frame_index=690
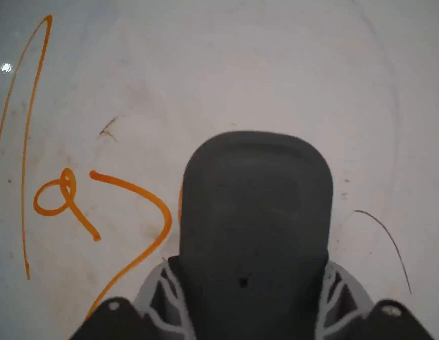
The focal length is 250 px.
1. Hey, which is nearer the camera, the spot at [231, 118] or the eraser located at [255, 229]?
The eraser located at [255, 229].
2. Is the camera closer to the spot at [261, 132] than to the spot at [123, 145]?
Yes.
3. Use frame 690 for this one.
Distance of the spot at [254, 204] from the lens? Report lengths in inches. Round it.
4 inches.
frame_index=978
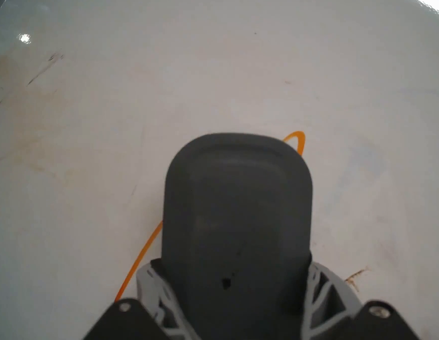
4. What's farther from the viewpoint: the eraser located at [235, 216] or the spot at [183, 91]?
The spot at [183, 91].
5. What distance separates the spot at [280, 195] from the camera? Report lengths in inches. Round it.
3 inches.
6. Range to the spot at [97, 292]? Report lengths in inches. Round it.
5 inches.
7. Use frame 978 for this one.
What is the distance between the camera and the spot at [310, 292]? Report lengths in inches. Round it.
3 inches.
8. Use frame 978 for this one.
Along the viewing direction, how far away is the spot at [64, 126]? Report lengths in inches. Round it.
5 inches.
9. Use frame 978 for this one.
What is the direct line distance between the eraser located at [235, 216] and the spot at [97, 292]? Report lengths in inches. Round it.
3 inches.
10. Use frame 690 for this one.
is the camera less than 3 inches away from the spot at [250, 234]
No.
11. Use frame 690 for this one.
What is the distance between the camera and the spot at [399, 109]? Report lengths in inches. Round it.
4 inches.
